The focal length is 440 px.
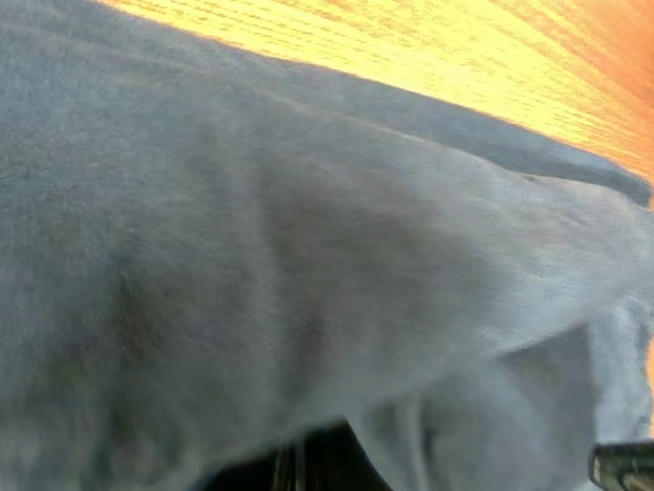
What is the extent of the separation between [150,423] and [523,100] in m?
0.229

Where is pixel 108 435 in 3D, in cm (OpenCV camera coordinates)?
(-5.4, 4.7, 10.6)

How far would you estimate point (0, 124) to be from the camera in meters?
0.096

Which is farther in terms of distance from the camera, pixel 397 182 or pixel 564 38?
pixel 564 38

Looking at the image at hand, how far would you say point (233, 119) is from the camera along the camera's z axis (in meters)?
0.132

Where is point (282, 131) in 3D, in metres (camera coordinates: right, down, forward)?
(-0.015, -0.037, 0.143)

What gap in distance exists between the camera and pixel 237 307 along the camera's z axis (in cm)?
12.3

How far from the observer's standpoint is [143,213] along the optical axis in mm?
110

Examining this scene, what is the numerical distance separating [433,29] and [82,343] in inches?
7.23

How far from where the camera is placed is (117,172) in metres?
0.109

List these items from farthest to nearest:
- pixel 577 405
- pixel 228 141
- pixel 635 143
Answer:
pixel 635 143 → pixel 577 405 → pixel 228 141

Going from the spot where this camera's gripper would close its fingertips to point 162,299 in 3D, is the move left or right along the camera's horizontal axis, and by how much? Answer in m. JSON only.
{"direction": "left", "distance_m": 0.037}

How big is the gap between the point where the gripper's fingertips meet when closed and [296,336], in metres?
0.039

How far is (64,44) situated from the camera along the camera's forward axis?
0.107m

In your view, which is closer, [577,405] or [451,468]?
[451,468]

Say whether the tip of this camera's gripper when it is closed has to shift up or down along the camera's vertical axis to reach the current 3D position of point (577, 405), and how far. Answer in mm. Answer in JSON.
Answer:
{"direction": "down", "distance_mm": 55}

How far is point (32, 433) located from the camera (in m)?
0.098

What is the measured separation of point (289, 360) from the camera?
0.131 metres

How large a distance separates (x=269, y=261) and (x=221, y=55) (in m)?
0.065

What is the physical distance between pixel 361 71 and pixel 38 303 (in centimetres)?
13.2

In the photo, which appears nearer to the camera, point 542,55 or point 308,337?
point 308,337

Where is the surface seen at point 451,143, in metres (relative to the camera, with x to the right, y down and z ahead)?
(0.056, -0.045, 0.201)

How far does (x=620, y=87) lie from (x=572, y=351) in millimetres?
188

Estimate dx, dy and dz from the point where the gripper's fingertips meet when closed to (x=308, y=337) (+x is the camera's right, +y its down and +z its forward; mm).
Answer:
(0, -6, 41)

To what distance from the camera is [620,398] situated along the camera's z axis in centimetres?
27.8

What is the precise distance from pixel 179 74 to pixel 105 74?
2.1cm

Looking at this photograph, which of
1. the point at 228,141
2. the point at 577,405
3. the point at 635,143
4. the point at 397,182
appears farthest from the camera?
the point at 635,143
